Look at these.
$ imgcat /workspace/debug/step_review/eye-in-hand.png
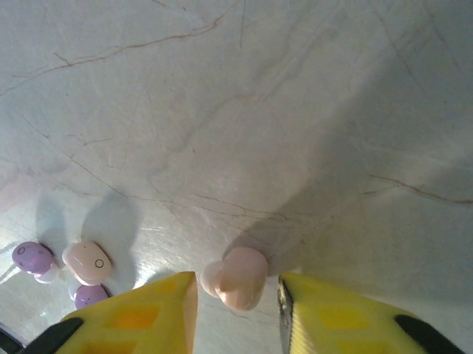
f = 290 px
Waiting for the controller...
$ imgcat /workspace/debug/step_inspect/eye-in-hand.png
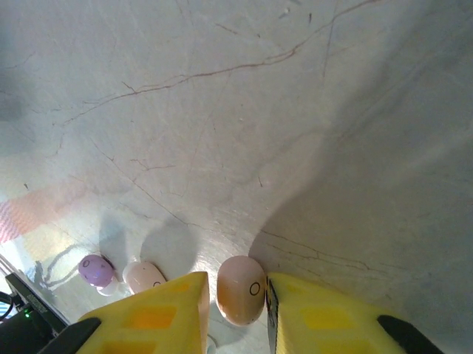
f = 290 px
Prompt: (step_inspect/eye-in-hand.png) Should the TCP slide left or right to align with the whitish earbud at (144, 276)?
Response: Left, I think.

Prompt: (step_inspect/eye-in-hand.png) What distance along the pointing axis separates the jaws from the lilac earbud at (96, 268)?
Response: The lilac earbud at (96, 268) is 5.9 cm ahead.

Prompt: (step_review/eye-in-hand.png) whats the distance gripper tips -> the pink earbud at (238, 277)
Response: Something like 0.8 cm.

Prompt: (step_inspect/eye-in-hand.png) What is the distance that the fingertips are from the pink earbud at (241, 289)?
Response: Estimated at 0.7 cm.

